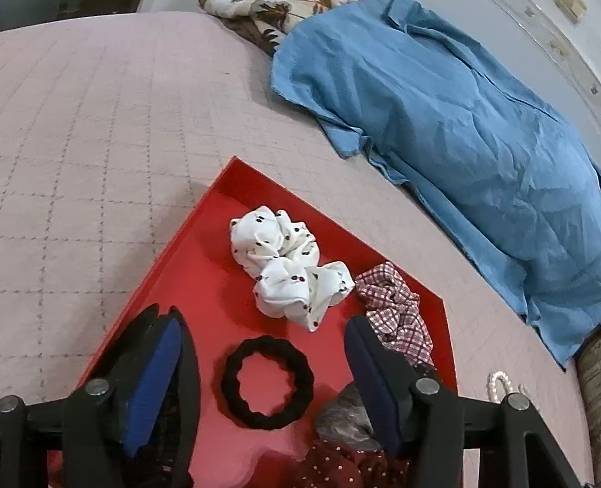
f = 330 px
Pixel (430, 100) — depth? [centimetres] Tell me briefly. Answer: The estimated depth of pixel (430, 100) from the camera is 51.5 cm.
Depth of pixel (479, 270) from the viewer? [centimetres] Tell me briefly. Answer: The z-distance from the camera to pixel (479, 270) is 53.1 cm.
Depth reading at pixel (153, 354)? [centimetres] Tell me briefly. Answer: Looking through the camera, pixel (153, 354) is about 9.2 cm away.
